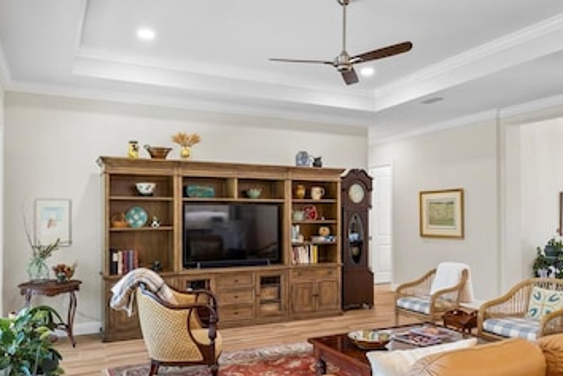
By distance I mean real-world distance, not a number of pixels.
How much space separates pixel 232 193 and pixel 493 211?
3.66 m

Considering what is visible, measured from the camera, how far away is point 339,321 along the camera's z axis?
604 centimetres

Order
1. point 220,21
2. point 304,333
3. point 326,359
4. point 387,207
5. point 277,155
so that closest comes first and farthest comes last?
point 326,359, point 220,21, point 304,333, point 277,155, point 387,207

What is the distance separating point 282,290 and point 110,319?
2.08 meters

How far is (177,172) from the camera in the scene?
18.1ft

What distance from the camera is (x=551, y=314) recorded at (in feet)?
12.4

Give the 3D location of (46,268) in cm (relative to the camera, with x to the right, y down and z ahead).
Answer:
(-251, 87, 508)

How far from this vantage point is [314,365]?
4.21 m

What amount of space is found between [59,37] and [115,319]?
112 inches

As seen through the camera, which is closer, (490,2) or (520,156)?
(490,2)

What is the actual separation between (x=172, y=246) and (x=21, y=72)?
2.40 m

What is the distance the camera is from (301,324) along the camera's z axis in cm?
585

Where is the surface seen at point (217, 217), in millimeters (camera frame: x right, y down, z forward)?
(-779, 368, 5784)

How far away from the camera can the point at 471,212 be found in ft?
23.1

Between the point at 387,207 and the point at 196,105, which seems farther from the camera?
the point at 387,207

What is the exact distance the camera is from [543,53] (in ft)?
14.7

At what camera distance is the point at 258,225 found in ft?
19.8

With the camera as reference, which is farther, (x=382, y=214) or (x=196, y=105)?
(x=382, y=214)

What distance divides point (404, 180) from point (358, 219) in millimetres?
1894

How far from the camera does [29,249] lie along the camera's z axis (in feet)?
16.8

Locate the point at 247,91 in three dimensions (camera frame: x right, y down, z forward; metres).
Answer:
(-0.42, -1.16, 5.91)

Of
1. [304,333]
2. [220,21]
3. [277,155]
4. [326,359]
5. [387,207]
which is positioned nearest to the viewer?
[326,359]

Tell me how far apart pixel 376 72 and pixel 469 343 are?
13.6ft
